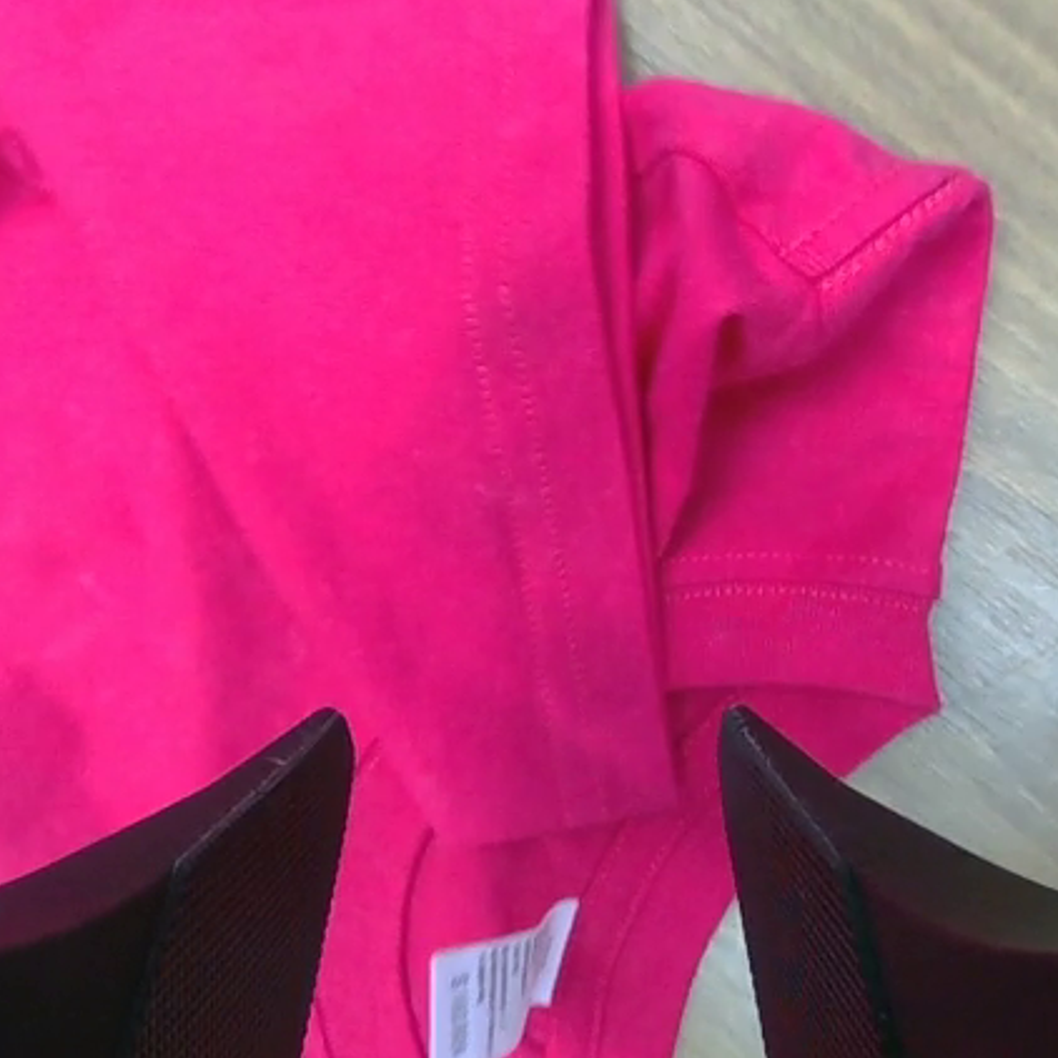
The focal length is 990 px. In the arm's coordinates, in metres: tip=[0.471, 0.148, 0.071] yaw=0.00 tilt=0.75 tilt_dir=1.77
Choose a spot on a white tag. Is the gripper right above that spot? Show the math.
White tag: pixel (492, 986)
Going straight down, the gripper lands at: (579, 670)
Offset right in the picture ≈ -0.014 m
Offset up in the picture ≈ -0.058 m
Picture right, in the arm's axes = (cos(yaw), sin(yaw)) = (cos(0.00), sin(0.00)) = (1.000, 0.000)
Picture up, in the arm's axes = (-sin(yaw), cos(yaw)) = (0.000, 1.000)
Move = offset right × picture right + offset up × picture up = -0.014 × (1.000, 0.000) + (-0.058) × (0.000, 1.000) = (-0.014, -0.058) m
New position = tip + move = (0.471, 0.148) + (-0.014, -0.058) = (0.457, 0.090) m
Length of the move = √((-0.014)² + (-0.058)²) = 0.060 m
Lined up (within 0.02 m)? 0.060 ≥ 0.02, so no
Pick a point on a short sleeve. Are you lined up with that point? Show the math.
Short sleeve: pixel (813, 447)
Going straight down, the gripper lands at: (579, 670)
Offset right in the picture ≈ 0.044 m
Offset up in the picture ≈ 0.042 m
Picture right, in the arm's axes = (cos(yaw), sin(yaw)) = (cos(0.00), sin(0.00)) = (1.000, 0.000)
Picture up, in the arm's axes = (-sin(yaw), cos(yaw)) = (0.000, 1.000)
Move = offset right × picture right + offset up × picture up = 0.044 × (1.000, 0.000) + 0.042 × (0.000, 1.000) = (0.044, 0.042) m
New position = tip + move = (0.471, 0.148) + (0.044, 0.042) = (0.515, 0.190) m
Length of the move = √(0.044² + 0.042²) = 0.061 m
Lined up (within 0.02 m)? 0.061 ≥ 0.02, so no
